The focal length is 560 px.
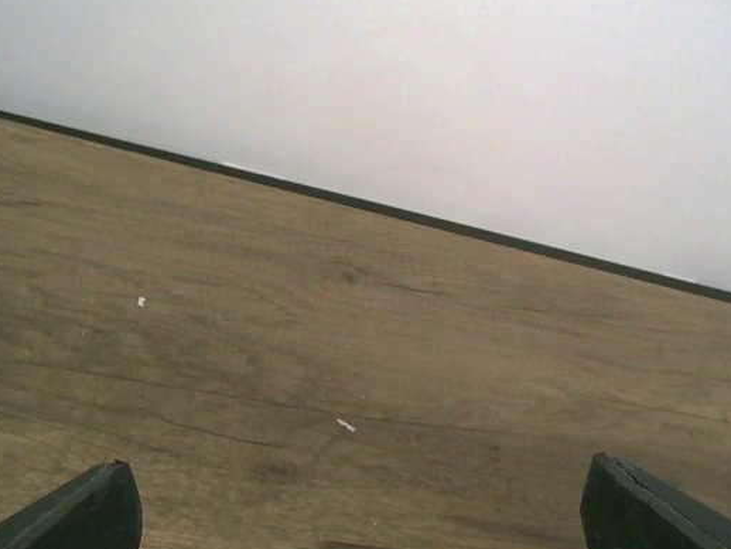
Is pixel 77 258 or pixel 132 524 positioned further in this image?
pixel 77 258

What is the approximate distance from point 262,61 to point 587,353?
1.339ft

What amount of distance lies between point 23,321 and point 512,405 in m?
0.39

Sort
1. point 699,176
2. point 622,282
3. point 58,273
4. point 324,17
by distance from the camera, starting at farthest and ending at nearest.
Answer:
1. point 622,282
2. point 699,176
3. point 324,17
4. point 58,273

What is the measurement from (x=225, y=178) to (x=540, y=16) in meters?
0.31

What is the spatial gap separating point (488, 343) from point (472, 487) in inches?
5.56

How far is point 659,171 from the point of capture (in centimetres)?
57.5

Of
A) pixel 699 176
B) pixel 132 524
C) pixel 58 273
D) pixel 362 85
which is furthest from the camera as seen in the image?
pixel 699 176

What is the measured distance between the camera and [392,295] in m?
0.51

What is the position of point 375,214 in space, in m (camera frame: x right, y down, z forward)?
(0.010, -0.061, 0.572)

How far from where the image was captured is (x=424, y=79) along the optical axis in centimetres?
50.2

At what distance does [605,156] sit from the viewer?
1.843 feet

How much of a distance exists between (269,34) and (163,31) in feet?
0.30

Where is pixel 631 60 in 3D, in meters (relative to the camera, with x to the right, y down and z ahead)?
(0.231, -0.186, 0.485)

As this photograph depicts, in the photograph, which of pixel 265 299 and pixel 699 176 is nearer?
pixel 265 299

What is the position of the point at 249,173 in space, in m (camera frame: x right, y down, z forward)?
(-0.120, -0.104, 0.576)

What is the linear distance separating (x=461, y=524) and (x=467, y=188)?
34.2 centimetres

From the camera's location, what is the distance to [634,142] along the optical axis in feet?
1.80

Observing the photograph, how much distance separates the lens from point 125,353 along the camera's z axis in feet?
1.29

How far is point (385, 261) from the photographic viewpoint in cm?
53.3

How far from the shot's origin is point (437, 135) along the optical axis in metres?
0.55

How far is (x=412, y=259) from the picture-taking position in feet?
1.79
